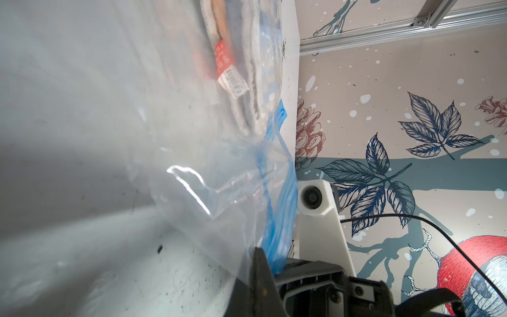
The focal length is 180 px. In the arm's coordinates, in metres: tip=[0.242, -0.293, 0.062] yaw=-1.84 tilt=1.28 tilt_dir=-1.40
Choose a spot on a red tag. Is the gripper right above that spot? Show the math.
Red tag: pixel (222, 54)
Where the gripper would land: (180, 241)
Gap right in the image ≈ 0.027 m
Gap up in the image ≈ 0.115 m
Image right, in the arm's axes = (cos(yaw), sin(yaw)) = (cos(-1.84), sin(-1.84)) = (-0.266, -0.964)
Image up, in the arm's axes = (-sin(yaw), cos(yaw)) = (0.964, -0.266)
Move = gap right × image right + gap up × image up = 0.027 × (-0.266, -0.964) + 0.115 × (0.964, -0.266) = (0.104, -0.057) m
Goal = tip + move = (0.242, -0.293) + (0.104, -0.057) = (0.346, -0.350) m
Distance to move = √(0.104² + (-0.057)²) = 0.119 m
Lined up (within 0.02 m)? 0.119 ≥ 0.02, so no
